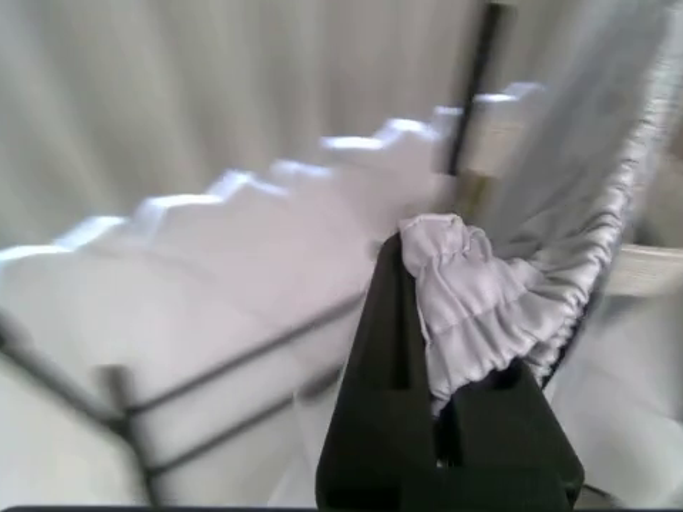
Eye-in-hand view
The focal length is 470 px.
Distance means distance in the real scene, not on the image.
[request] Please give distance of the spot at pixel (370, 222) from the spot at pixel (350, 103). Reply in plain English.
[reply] The 3D distance between the spot at pixel (370, 222) and the spot at pixel (350, 103) comes to 1.2 feet.
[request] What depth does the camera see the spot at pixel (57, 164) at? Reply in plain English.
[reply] In camera coordinates, the spot at pixel (57, 164) has a depth of 3.7 feet.
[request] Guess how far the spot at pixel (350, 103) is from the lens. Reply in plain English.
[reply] The spot at pixel (350, 103) has a depth from the camera of 4.6 feet.
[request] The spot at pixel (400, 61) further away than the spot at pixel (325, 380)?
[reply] Yes.
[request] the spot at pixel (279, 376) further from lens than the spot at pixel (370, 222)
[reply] No.
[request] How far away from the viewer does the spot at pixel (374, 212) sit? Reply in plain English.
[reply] The spot at pixel (374, 212) is at a depth of 4.6 feet.
